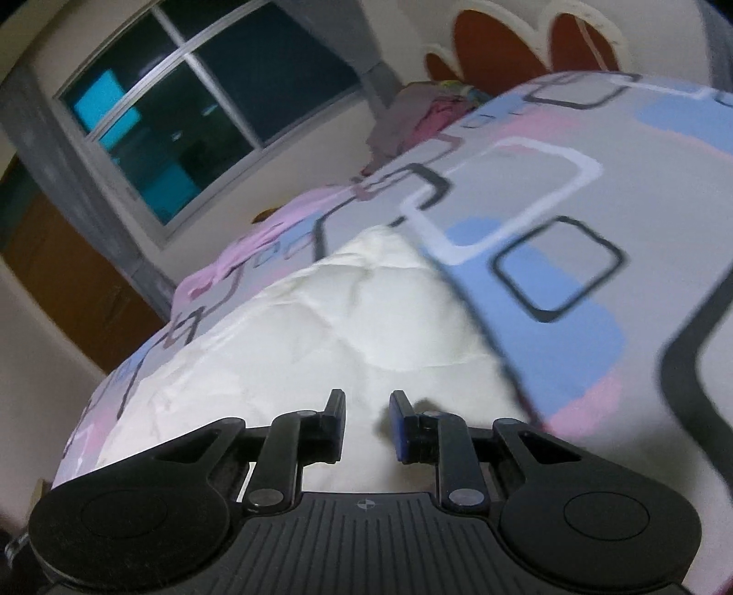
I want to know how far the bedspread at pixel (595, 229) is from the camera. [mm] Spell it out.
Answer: Two hundred seventy-two millimetres.
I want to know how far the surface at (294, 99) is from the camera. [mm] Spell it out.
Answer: One thousand six hundred seventy-seven millimetres.
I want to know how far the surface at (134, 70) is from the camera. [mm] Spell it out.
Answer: One thousand two hundred ninety-nine millimetres.
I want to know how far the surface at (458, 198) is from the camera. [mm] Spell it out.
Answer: Four hundred fifty-four millimetres.
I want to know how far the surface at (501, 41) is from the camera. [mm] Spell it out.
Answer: Nine hundred fifty-five millimetres.
